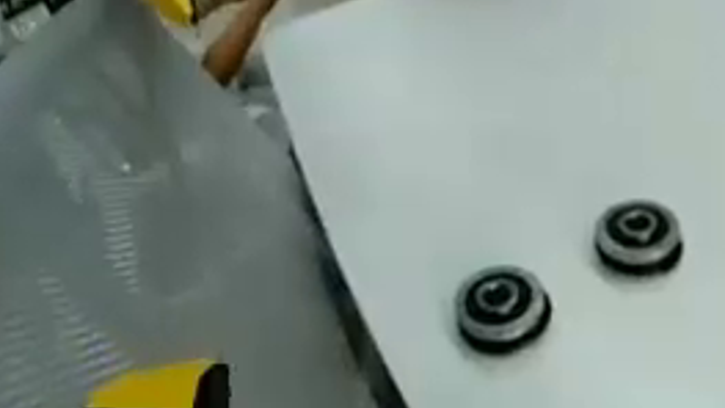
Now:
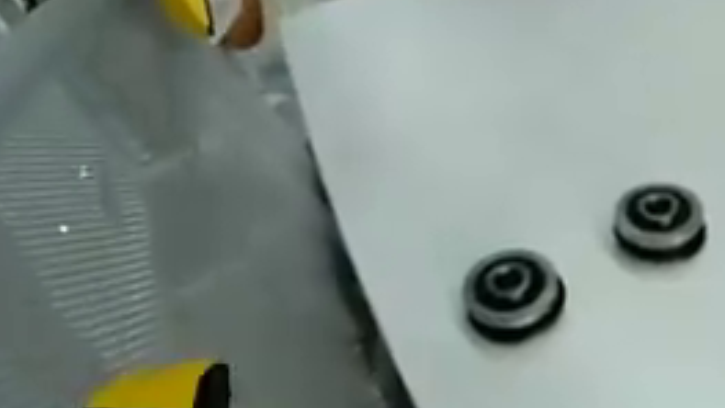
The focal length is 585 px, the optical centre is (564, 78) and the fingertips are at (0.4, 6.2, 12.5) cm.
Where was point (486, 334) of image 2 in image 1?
[477, 347]
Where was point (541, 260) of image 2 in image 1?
[528, 276]
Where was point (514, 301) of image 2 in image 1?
[503, 316]
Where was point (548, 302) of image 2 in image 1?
[536, 316]
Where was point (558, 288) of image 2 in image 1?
[544, 302]
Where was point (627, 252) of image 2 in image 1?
[608, 267]
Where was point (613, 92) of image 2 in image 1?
[591, 109]
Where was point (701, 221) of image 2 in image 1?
[678, 237]
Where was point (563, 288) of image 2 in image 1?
[549, 302]
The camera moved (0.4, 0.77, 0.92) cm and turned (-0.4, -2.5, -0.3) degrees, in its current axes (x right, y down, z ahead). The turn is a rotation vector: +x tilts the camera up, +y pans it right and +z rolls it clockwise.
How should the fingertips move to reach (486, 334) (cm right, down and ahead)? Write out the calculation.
In image 1: (477, 347)
Lens distortion: too large to triangulate
Depth ≈ 22.7 cm
Right of the camera ≈ -3.3 cm
Down from the camera ≈ 10.7 cm
Offset = (right, down, depth) - fingertips = (-3.3, 10.7, 22.7) - (0.4, 6.2, 12.5) = (-3.7, 4.5, 10.2) cm
Is that point where the fingertips would close? no
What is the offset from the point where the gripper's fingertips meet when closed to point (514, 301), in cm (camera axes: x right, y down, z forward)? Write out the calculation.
In image 1: (503, 316)
Lens distortion: too large to triangulate
Depth ≈ 22.8 cm
Right of the camera ≈ -2.1 cm
Down from the camera ≈ 9.2 cm
Offset = (right, down, depth) - fingertips = (-2.1, 9.2, 22.8) - (0.4, 6.2, 12.5) = (-2.5, 3.0, 10.3) cm
Is that point where the fingertips would close? no
